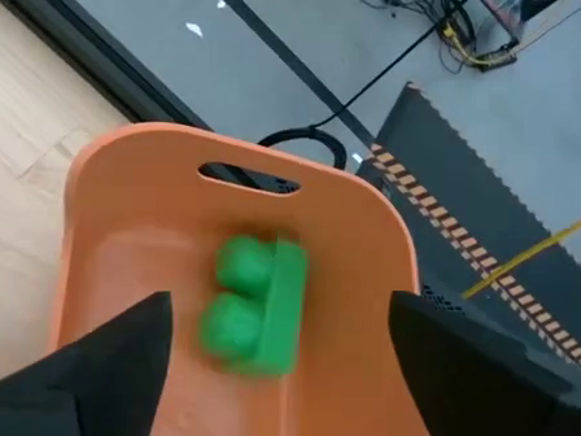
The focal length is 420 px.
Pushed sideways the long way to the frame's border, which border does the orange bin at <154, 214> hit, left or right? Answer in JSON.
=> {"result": "right"}
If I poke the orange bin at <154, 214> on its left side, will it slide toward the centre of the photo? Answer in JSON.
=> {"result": "yes"}
